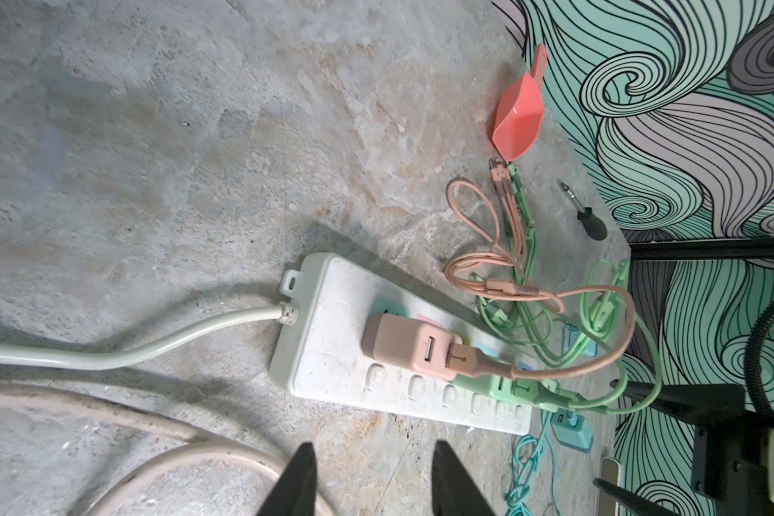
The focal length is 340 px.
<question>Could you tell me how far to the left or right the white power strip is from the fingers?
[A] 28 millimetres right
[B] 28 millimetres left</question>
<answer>B</answer>
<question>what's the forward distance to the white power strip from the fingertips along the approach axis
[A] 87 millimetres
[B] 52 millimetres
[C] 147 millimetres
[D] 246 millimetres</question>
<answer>A</answer>
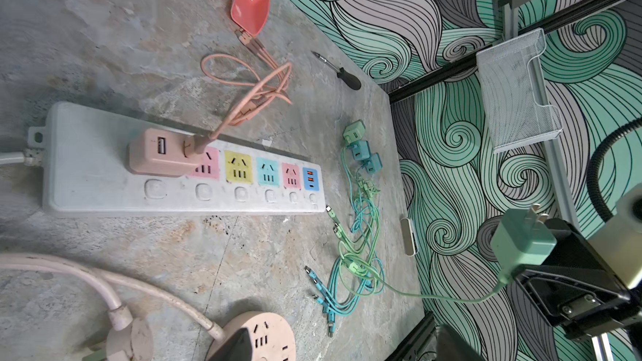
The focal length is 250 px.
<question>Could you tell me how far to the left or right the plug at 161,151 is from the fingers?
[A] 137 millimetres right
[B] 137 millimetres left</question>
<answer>B</answer>
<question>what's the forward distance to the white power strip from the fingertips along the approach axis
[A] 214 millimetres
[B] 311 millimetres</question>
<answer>A</answer>
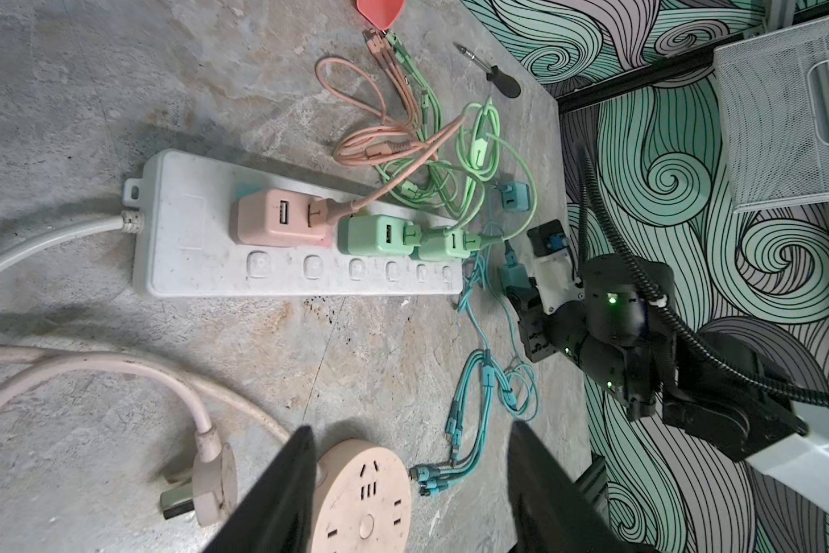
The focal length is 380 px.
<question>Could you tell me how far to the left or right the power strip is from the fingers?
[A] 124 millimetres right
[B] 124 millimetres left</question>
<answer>B</answer>
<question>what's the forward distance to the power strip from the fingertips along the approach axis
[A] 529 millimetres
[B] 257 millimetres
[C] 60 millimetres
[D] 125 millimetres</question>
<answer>D</answer>
